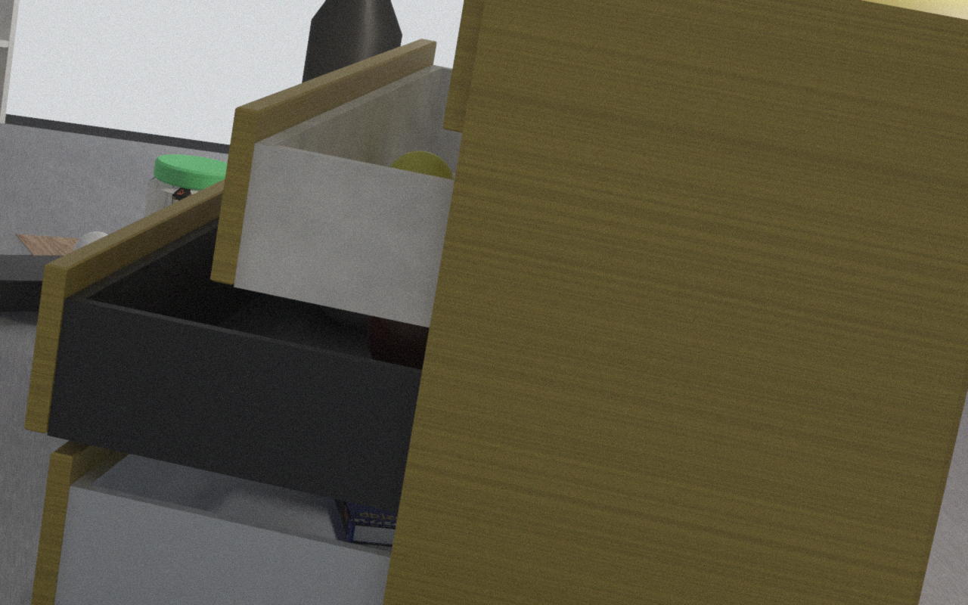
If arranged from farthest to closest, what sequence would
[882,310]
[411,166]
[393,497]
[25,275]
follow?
[25,275] > [411,166] > [393,497] > [882,310]

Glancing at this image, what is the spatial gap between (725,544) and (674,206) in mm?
168

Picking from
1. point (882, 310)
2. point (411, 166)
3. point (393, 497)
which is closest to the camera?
point (882, 310)

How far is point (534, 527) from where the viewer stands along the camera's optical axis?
1.06m

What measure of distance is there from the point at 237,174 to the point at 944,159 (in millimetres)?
342

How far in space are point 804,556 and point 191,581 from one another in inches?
12.42

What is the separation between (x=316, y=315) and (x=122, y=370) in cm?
35.5

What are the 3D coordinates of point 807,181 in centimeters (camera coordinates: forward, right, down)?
(100.6, 15.2, -5.7)

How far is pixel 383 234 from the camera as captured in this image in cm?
105.7

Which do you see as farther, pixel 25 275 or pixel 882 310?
pixel 25 275

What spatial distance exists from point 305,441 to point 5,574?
0.720 feet

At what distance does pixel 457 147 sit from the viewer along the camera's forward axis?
4.911 feet

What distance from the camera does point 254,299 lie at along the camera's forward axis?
1.45 m

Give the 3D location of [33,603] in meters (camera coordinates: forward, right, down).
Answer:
(1.126, -0.237, 0.158)

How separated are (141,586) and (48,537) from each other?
0.06 metres

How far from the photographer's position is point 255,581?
1.10 metres

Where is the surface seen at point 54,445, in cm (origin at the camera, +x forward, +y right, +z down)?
(142.0, -28.5, 9.4)

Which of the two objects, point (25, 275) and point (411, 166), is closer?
point (411, 166)

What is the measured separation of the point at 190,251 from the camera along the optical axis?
127.5 cm

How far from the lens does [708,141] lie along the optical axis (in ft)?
3.31

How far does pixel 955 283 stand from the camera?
1003 millimetres

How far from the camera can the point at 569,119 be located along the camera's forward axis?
101.9 cm

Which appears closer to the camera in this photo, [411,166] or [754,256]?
[754,256]
